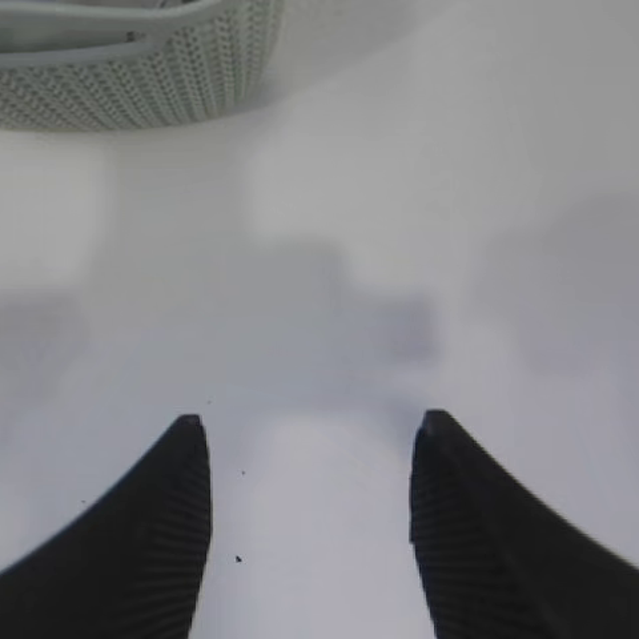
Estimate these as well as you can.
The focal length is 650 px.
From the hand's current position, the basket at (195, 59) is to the left.
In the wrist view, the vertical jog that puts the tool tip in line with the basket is 0.057 metres up.
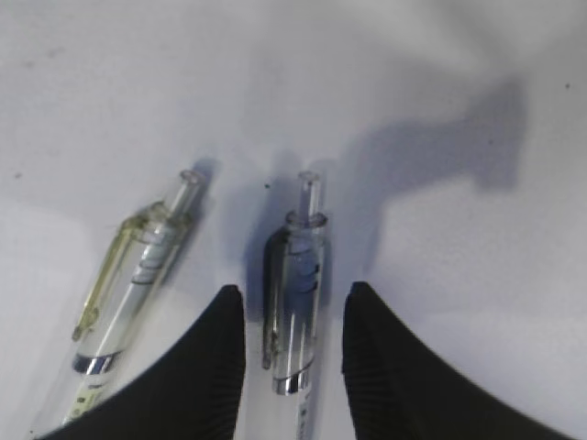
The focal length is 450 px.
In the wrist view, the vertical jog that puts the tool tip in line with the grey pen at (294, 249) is 0.015 metres up.
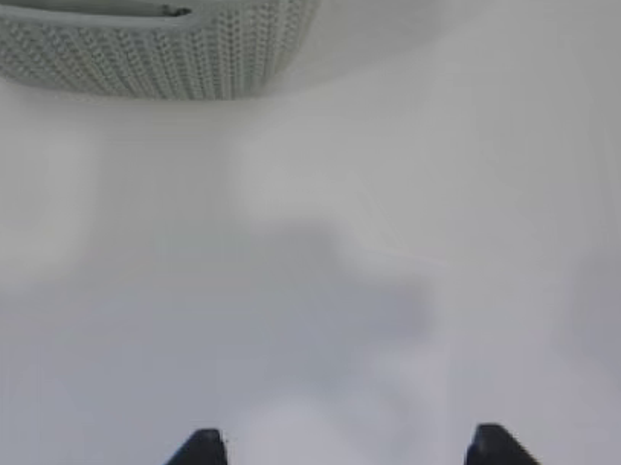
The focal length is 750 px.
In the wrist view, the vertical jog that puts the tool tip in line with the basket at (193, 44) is 0.047 metres up.
